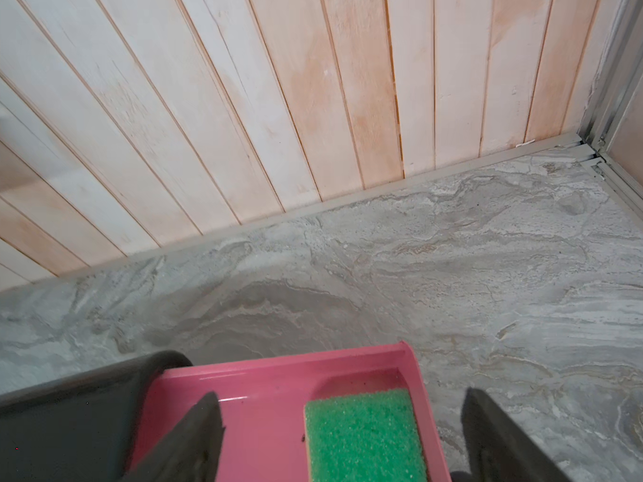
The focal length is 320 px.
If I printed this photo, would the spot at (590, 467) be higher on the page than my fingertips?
no

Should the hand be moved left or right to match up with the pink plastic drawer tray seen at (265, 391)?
left

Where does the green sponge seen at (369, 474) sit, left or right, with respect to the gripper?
right

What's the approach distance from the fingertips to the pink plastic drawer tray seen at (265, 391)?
8.4 centimetres

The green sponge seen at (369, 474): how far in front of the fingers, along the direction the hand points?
4.1 centimetres

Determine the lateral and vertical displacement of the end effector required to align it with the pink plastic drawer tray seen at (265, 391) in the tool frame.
left by 5.6 centimetres, down by 10.0 centimetres

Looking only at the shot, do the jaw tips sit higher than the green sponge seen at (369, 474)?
yes

